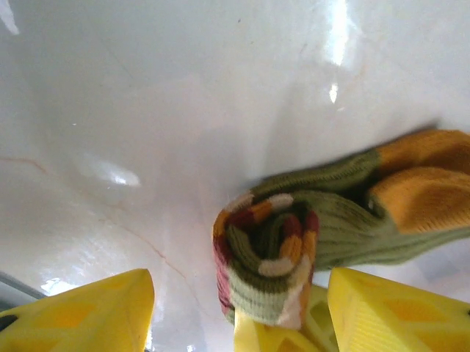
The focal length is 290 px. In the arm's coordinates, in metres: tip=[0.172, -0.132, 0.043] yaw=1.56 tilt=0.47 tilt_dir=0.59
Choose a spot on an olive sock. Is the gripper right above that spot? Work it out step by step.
Olive sock: at (308, 235)
Going straight down, the gripper lands at: (233, 262)
Error right in the image ~ 0.026 m
Error up in the image ~ 0.007 m
Image right, in the arm's axes = (cos(yaw), sin(yaw)) = (cos(1.56), sin(1.56)) = (0.011, 1.000)
Image up, in the arm's axes = (-sin(yaw), cos(yaw)) = (-1.000, 0.011)
Move = error right * image right + error up * image up = 0.026 * (0.011, 1.000) + 0.007 * (-1.000, 0.011) = (-0.007, 0.026) m
New position = tip + move = (0.172, -0.132) + (-0.007, 0.026) = (0.165, -0.106) m
Length of the move = sqrt((-0.007)**2 + 0.026**2) = 0.027 m
Lined up (within 0.02 m)? 0.027 >= 0.02, so no
